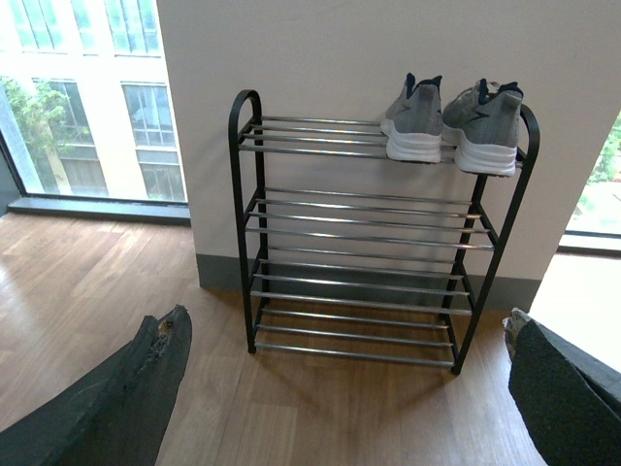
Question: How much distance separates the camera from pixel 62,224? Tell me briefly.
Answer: 1393 mm from the camera.

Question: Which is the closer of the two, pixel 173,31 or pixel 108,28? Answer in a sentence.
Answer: It's pixel 173,31.

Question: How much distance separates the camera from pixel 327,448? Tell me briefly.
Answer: About 712 mm.

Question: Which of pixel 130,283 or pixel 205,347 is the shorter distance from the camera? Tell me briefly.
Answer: Pixel 205,347, I think.

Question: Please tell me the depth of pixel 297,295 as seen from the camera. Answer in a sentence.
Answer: I'd say 1016 mm.

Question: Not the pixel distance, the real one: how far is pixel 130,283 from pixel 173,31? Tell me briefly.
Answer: Looks like 690 mm.

